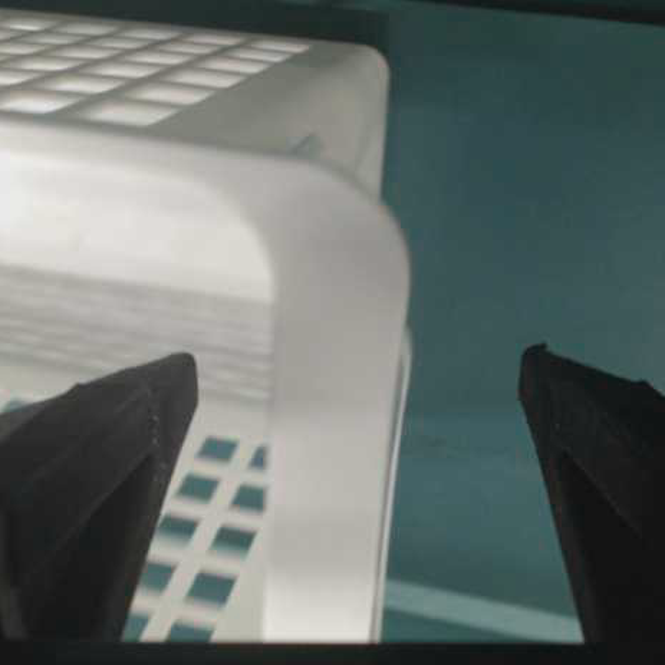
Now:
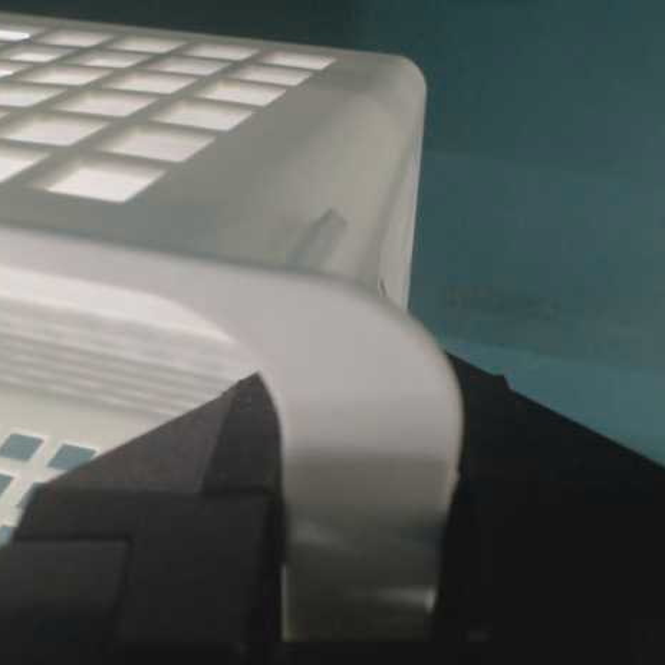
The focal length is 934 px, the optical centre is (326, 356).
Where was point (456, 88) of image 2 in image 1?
hidden
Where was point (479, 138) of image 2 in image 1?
hidden
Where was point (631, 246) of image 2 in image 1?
hidden
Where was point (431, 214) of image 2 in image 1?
hidden
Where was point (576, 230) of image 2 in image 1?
[491, 394]
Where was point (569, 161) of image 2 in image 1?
[477, 333]
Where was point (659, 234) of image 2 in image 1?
hidden
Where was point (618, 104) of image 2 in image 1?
[517, 283]
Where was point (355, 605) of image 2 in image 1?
out of view
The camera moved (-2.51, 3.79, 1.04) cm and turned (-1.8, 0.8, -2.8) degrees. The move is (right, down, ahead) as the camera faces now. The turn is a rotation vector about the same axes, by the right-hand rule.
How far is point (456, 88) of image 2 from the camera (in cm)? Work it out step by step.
In image 1: hidden, so can't triangulate
Estimated depth: about 23.6 cm
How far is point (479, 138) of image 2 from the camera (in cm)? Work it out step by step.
In image 1: hidden, so can't triangulate
Estimated depth: about 24.2 cm
